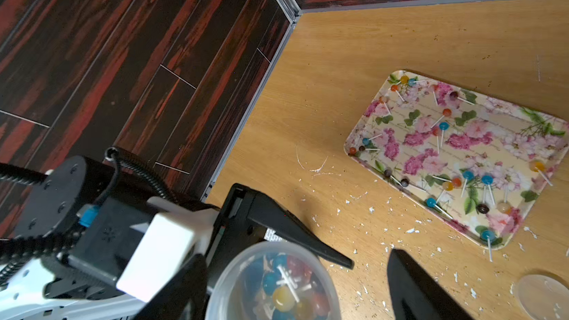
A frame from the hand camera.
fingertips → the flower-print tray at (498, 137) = 443 mm
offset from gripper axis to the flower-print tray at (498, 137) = right by 335 mm; down by 87 mm
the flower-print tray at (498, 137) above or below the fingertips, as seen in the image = above
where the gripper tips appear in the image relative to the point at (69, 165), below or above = below
